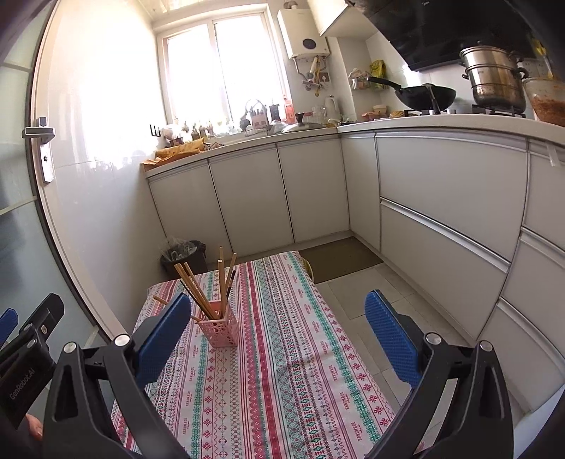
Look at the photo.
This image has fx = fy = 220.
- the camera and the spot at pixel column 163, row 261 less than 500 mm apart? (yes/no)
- no
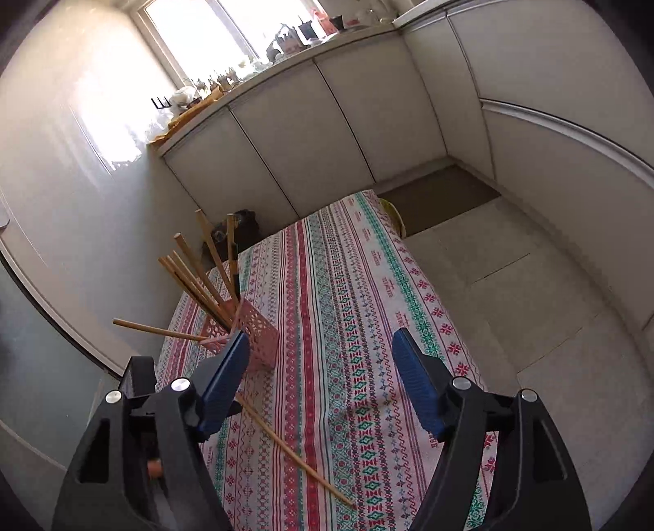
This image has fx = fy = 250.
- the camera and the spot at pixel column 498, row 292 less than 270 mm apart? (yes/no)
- no
